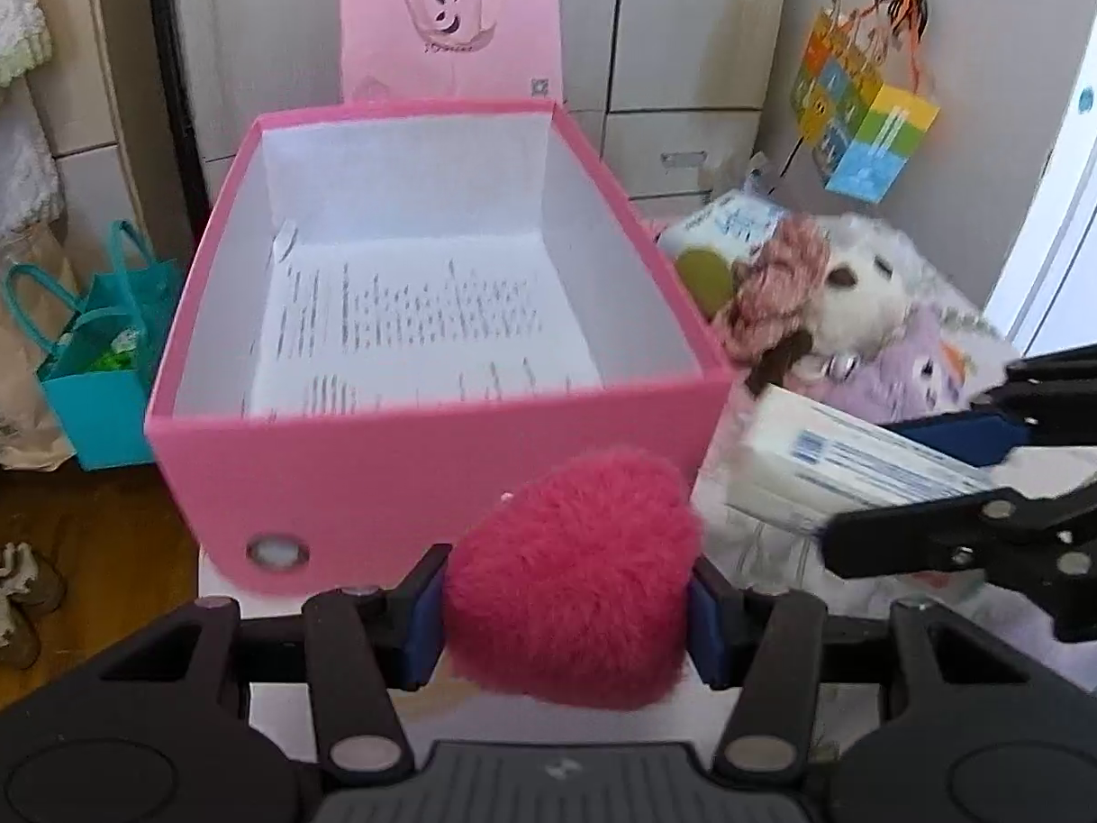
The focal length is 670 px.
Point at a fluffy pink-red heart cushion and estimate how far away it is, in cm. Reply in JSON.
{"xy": [573, 572], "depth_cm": 12.3}
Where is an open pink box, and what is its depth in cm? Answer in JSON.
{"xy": [408, 469], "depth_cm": 22.5}
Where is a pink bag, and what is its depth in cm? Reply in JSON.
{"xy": [453, 32], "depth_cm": 82.8}
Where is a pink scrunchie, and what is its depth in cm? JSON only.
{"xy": [775, 279], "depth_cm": 38.2}
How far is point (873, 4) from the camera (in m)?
0.806
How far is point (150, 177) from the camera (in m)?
1.041
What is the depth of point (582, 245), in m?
0.386
